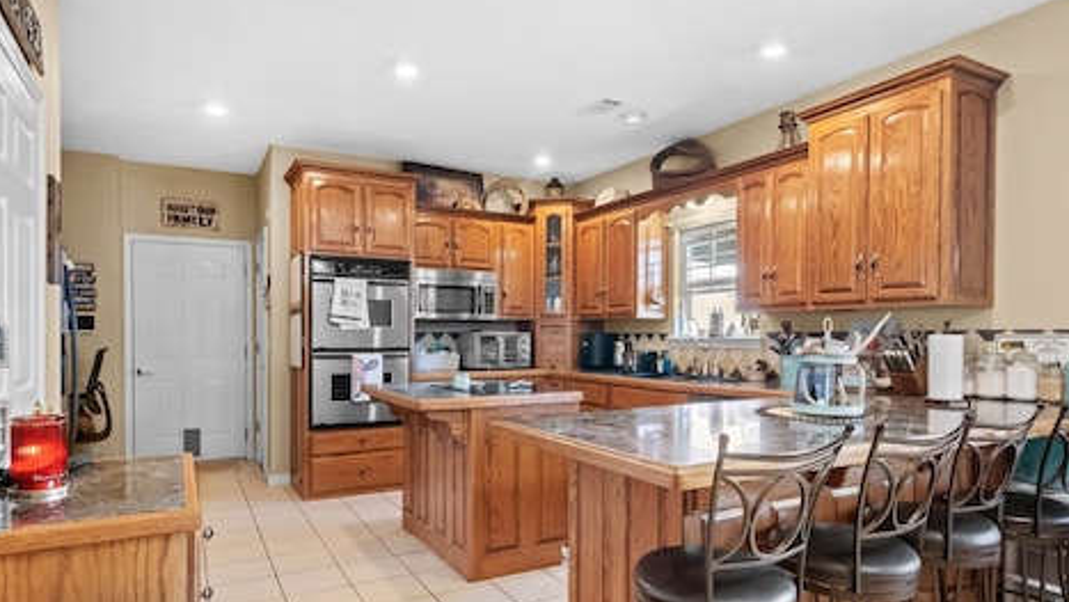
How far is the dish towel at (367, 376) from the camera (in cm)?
514.5
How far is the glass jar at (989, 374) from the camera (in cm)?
327.3
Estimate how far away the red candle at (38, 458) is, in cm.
128.2
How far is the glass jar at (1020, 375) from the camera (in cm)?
313.9
